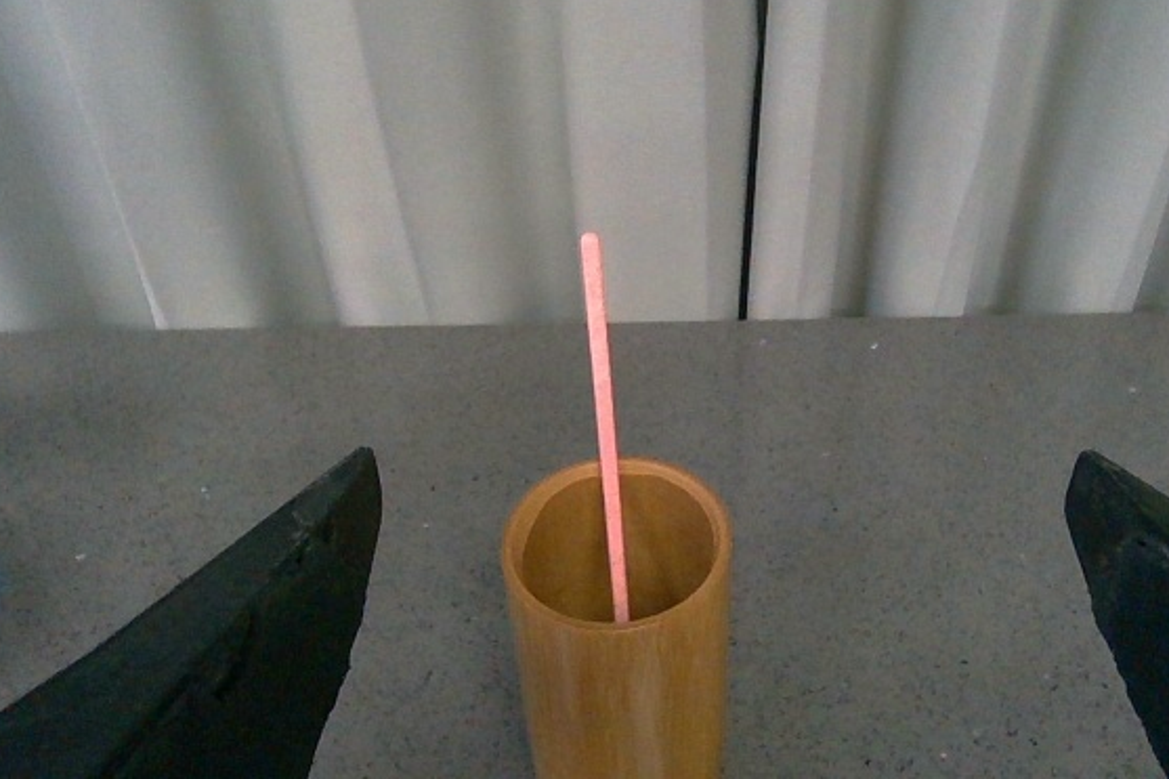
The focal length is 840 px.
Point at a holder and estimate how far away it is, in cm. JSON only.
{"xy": [611, 677], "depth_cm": 26.6}
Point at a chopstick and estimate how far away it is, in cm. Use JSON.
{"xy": [603, 425], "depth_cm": 31.1}
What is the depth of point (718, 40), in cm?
54.2
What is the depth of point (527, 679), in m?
0.291
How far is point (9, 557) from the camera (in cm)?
45.8
